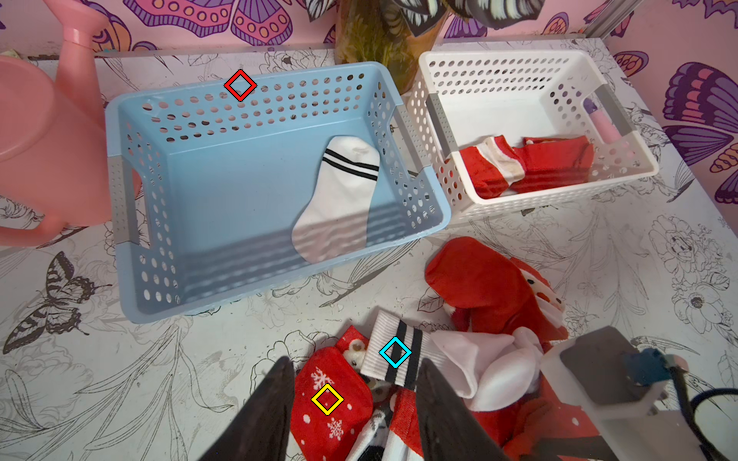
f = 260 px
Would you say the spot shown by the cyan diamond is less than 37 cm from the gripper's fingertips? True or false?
true

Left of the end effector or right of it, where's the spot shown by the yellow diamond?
left

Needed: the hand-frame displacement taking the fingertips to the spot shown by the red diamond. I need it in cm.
left 12.6, up 8.9 and forward 25.4

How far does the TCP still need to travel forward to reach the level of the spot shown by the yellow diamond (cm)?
8.8

